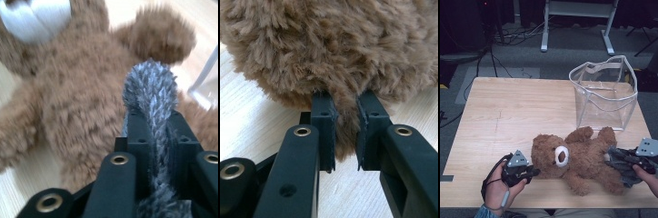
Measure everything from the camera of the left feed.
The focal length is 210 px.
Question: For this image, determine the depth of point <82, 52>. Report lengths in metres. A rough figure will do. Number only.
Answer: 0.20

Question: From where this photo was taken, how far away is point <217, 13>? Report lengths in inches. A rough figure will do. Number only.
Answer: 19

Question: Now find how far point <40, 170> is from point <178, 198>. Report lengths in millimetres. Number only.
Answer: 200

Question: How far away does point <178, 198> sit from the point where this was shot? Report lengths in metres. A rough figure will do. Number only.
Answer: 0.08

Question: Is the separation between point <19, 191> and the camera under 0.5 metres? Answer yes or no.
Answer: yes

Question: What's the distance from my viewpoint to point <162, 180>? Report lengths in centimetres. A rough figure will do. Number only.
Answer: 8

